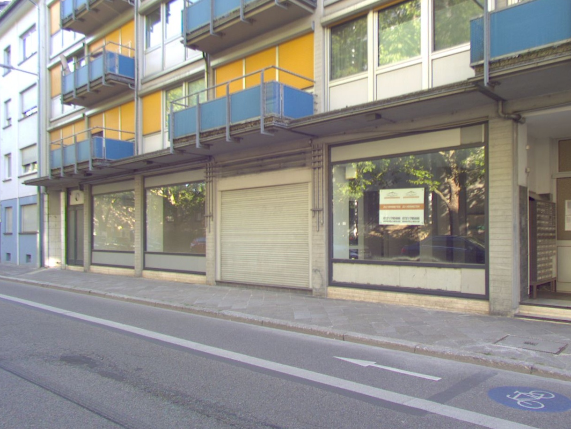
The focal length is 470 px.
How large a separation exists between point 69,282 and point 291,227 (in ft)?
28.6

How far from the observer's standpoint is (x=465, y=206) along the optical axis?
15957 mm

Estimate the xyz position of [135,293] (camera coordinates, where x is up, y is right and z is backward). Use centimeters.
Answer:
(-203, -394, -1245)

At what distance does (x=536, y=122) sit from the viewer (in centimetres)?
821

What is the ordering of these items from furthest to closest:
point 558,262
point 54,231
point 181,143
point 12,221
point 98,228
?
point 12,221 > point 54,231 > point 98,228 > point 181,143 > point 558,262

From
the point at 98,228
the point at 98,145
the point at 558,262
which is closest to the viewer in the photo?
the point at 558,262

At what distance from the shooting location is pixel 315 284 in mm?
10507

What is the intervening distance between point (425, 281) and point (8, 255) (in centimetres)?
2406

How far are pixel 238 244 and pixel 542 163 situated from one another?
24.6ft

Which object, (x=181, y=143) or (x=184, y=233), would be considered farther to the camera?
(x=184, y=233)

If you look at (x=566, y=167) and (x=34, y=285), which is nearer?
(x=566, y=167)

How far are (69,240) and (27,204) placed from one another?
5004 millimetres

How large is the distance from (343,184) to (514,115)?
4.12 meters

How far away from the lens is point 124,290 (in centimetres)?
1311

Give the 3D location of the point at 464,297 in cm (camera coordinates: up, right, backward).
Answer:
(-145, 323, -825)

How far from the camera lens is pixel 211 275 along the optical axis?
1316 cm

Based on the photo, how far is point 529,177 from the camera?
811 centimetres

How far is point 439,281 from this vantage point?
8.57 metres

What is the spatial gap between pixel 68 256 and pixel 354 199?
1384 centimetres

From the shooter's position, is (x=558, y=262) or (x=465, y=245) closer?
(x=558, y=262)

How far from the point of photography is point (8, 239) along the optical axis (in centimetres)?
2530

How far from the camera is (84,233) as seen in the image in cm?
1878

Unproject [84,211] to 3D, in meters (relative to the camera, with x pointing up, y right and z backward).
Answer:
(0.10, -7.96, -18.91)
